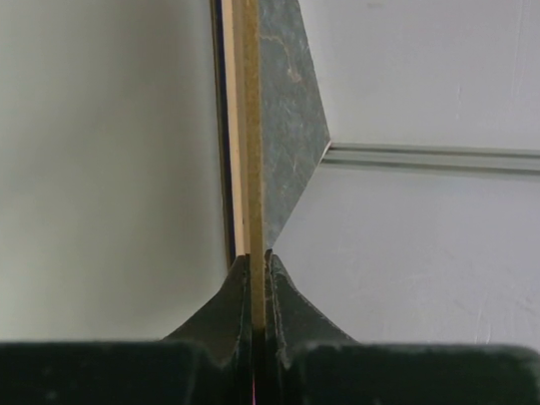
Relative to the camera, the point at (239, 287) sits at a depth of 10.7 cm.
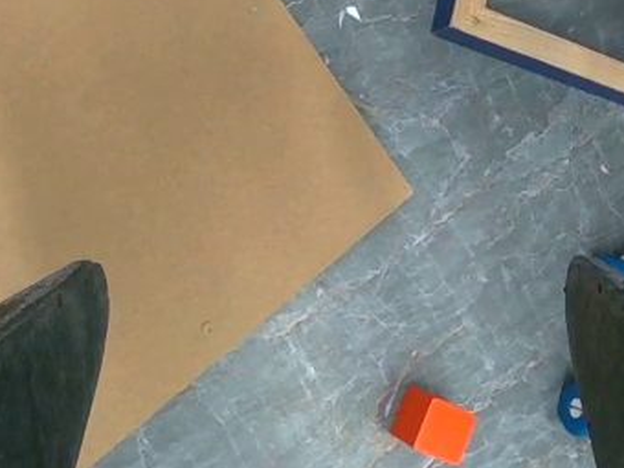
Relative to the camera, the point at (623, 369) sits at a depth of 11.8 cm.
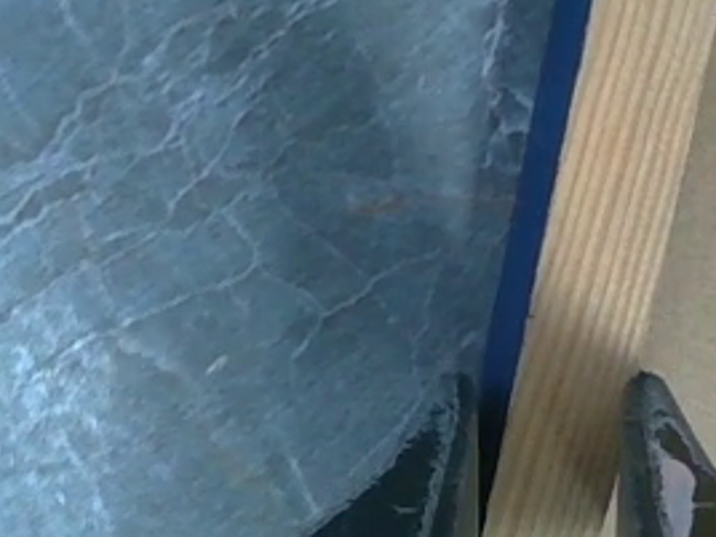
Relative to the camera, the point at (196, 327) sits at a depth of 15.2 cm.
